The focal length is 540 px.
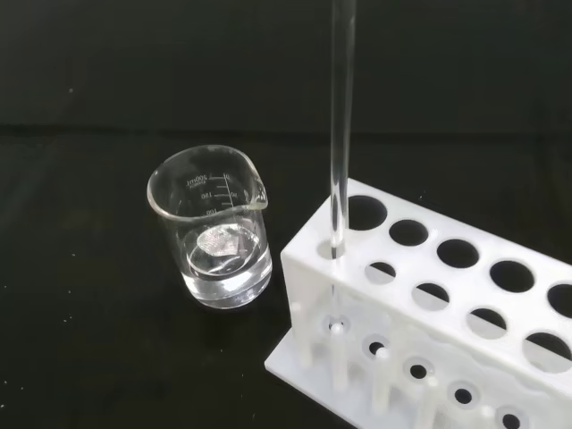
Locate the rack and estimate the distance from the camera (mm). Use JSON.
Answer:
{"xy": [429, 313], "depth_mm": 267}

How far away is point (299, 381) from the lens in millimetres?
339

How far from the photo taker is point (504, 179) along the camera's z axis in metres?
0.447

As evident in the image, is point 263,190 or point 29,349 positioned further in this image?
point 29,349

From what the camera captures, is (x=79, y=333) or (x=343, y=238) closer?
(x=343, y=238)

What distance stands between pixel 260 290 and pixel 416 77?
0.295 meters

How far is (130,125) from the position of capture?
546 mm

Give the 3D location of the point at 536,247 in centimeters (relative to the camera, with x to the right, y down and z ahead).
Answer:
(17.9, 2.3, 39.8)

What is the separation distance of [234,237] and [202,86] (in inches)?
11.34

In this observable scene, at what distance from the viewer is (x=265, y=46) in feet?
2.049

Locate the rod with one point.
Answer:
(339, 144)

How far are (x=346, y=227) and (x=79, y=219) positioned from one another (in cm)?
25.6

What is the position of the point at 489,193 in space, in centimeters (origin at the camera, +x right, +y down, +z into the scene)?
(16.0, -1.8, 43.8)

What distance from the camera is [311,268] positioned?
296 mm

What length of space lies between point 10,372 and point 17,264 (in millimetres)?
97

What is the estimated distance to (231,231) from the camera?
338 mm

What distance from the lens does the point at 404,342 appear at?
0.293 meters

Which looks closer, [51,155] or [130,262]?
[130,262]

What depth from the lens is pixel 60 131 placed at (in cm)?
54.9

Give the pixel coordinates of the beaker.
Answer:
(212,228)
